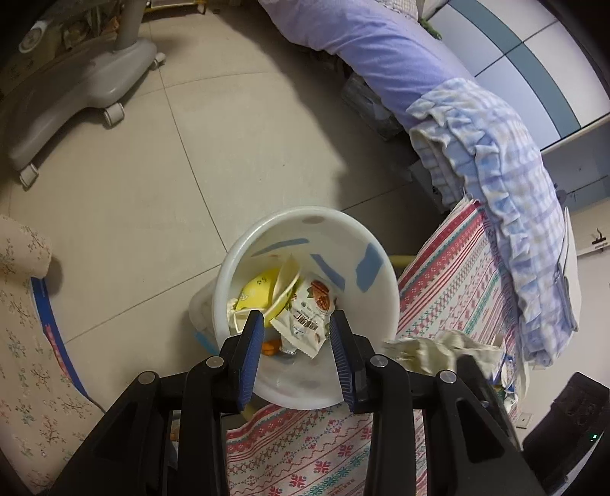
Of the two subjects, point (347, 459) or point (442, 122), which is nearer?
point (347, 459)

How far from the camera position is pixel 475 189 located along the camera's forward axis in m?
0.366

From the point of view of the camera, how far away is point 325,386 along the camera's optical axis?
223mm

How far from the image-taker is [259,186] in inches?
22.86

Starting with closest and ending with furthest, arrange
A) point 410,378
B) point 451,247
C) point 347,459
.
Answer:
point 410,378 → point 347,459 → point 451,247

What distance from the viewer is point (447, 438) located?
39mm

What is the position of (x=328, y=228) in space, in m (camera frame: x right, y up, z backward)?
(0.034, 0.033, -0.255)

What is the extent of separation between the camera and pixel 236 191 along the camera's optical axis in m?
0.553

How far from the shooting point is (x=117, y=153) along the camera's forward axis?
0.441 m

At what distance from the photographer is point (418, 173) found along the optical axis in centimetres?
81.5

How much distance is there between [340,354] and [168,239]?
0.494 m

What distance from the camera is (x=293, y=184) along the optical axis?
61.9 cm

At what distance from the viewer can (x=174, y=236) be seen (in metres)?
0.475

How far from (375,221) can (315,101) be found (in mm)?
481

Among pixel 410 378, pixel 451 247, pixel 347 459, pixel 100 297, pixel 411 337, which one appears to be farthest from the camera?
pixel 100 297

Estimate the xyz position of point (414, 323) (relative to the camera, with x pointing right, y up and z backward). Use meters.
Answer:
(0.138, -0.075, -0.251)

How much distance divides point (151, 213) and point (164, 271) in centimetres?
13.7

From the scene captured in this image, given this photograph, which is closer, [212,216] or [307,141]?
[212,216]

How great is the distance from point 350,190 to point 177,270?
52.7 cm

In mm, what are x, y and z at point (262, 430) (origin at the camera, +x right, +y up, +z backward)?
(-44, -216, -244)

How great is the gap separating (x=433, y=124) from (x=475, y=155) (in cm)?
10.8

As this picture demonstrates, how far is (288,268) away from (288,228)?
11.7 centimetres

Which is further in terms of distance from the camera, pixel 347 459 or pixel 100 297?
pixel 100 297
